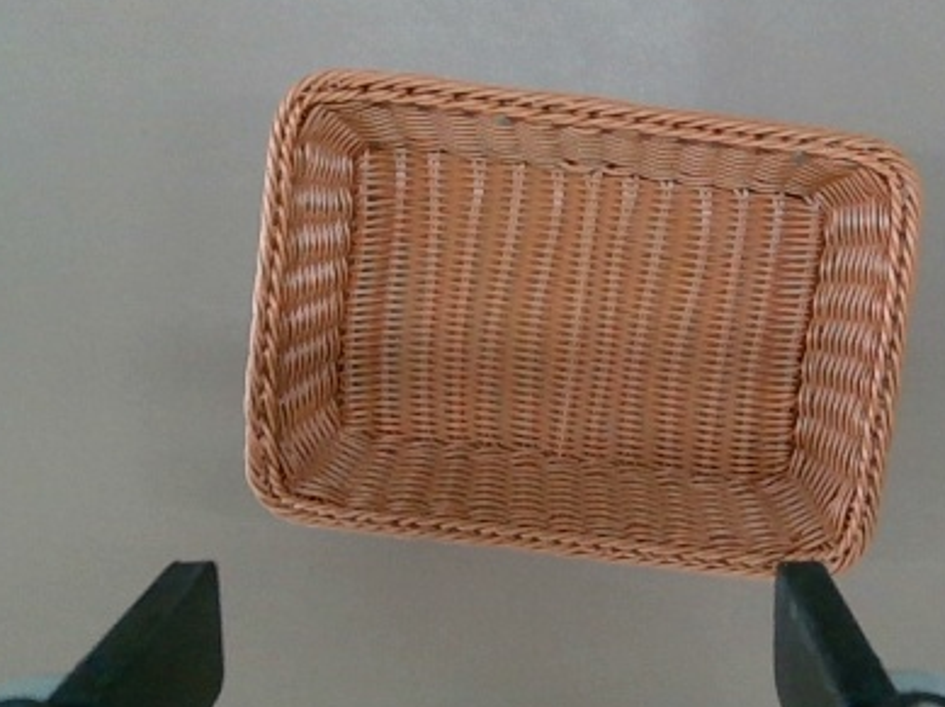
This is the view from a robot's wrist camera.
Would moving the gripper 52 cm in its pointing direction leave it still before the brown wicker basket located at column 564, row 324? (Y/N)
N.
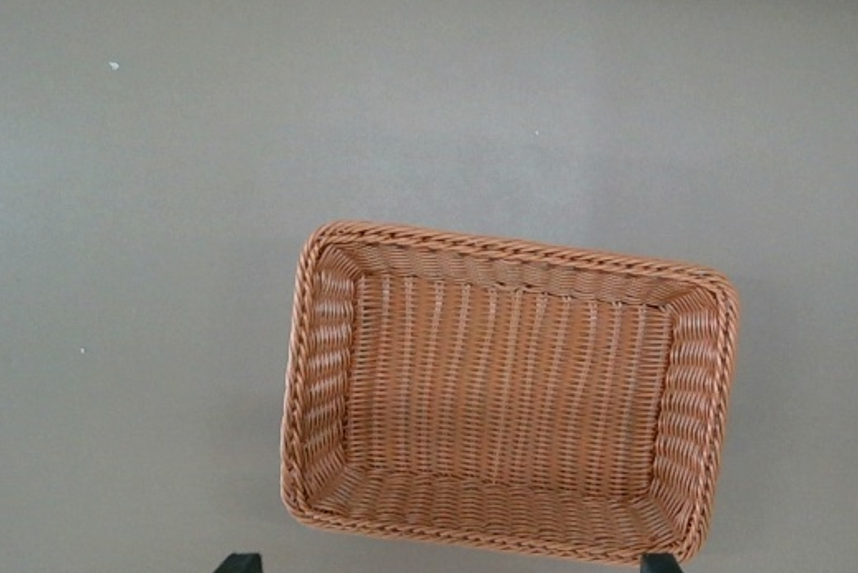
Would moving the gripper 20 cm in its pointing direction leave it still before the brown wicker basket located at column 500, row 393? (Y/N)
Y.
